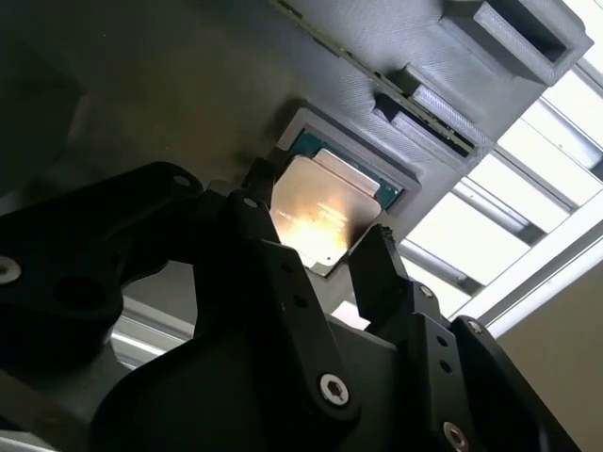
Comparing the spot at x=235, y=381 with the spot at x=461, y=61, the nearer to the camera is the spot at x=235, y=381.
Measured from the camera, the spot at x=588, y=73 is 0.14 m away.
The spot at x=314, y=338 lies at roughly 0.07 m from the camera.
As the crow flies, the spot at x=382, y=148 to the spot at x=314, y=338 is 0.10 m.
